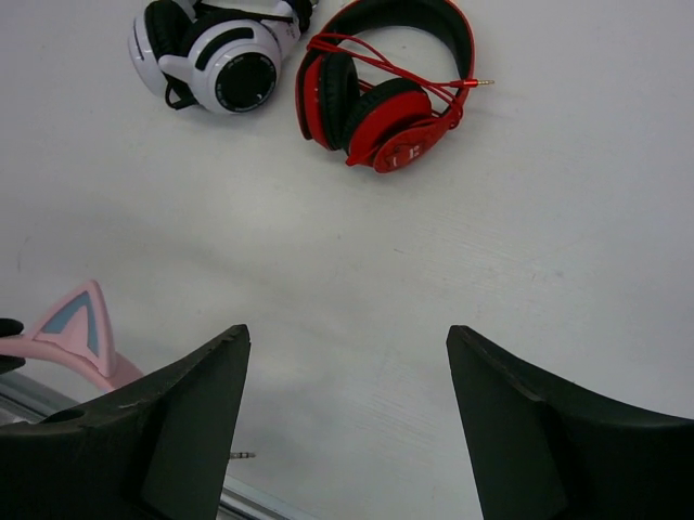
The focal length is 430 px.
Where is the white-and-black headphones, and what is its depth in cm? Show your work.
Position in the image: (210, 56)
Opposite edges: (130, 56), (284, 56)
Apparent size = 284 - 130 = 154 px
Actual size ~ 14.7 cm
Depth = focal length * actual size / apparent size = 430 * 14.7 / 154 = 41.0 cm
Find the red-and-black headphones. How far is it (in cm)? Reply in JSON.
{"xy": [386, 127], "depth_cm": 35.5}
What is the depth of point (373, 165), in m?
0.38
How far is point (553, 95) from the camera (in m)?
0.41
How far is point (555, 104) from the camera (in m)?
0.40
